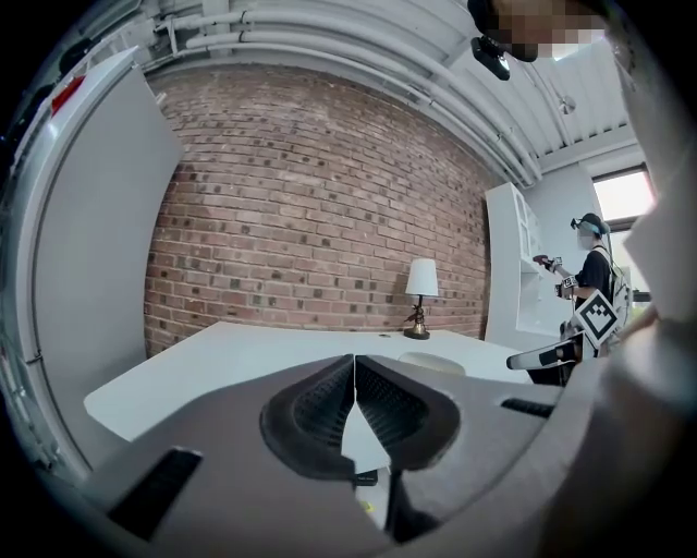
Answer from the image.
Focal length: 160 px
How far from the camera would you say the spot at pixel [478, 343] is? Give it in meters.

About 0.635 m

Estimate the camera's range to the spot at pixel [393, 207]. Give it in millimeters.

About 860 mm

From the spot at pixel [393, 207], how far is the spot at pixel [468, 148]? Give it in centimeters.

About 141.7 cm

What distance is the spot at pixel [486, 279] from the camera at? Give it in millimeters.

About 1167 mm

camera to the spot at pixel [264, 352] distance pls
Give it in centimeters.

About 40.6 cm

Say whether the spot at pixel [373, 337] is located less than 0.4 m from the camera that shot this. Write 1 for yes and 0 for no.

0

